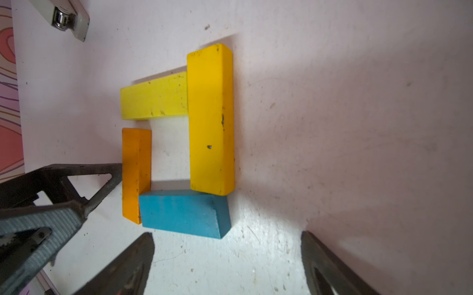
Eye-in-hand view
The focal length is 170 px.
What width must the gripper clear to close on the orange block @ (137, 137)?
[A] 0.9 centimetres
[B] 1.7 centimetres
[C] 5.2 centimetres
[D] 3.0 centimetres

D

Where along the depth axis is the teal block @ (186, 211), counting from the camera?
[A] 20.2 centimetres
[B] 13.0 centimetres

B

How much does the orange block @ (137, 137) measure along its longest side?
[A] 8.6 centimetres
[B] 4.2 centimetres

A

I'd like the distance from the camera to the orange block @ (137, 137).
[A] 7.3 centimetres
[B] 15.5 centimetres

B

